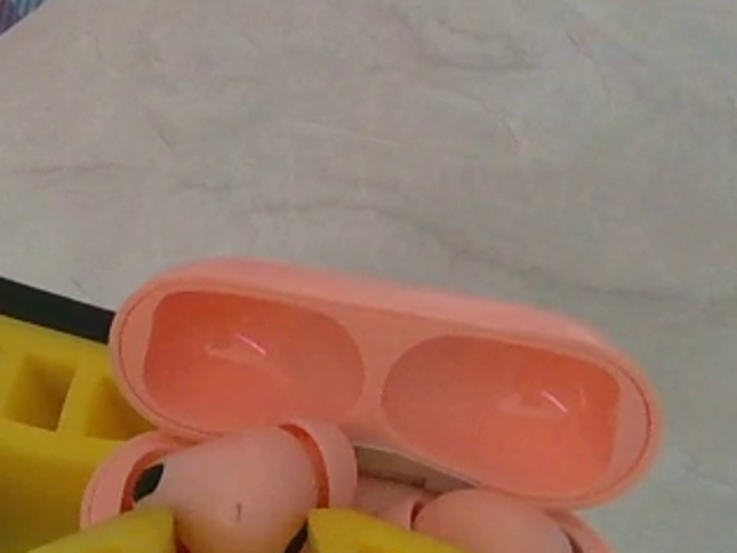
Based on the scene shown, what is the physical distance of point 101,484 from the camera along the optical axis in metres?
0.10

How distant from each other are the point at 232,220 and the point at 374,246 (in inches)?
3.13

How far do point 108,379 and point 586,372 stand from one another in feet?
0.20

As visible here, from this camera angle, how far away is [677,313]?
407 millimetres

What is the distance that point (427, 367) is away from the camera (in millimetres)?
104

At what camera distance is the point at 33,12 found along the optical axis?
2.021ft

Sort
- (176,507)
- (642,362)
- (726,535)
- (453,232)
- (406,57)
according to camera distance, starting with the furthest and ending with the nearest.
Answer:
1. (406,57)
2. (453,232)
3. (642,362)
4. (726,535)
5. (176,507)

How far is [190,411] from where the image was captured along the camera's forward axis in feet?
0.35

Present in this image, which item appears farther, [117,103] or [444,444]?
[117,103]

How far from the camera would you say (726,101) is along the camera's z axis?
46.5 centimetres

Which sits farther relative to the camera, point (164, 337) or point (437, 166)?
point (437, 166)

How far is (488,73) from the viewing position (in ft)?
1.65

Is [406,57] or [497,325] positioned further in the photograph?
[406,57]

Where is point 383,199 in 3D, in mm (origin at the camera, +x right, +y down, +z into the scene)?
(7, -39, 469)

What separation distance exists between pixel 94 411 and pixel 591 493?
0.203 ft

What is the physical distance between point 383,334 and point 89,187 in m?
0.45

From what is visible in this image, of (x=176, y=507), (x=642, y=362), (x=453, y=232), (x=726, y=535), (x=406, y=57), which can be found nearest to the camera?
(x=176, y=507)

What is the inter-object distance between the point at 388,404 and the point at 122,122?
470mm

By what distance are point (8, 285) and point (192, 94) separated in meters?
0.43

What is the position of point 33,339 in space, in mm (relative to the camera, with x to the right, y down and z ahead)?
(-46, 9, 122)

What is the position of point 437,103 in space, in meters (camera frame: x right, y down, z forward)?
(0.036, -0.093, 0.498)

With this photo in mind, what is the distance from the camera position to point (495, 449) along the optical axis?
106 mm

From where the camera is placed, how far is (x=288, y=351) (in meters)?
0.10
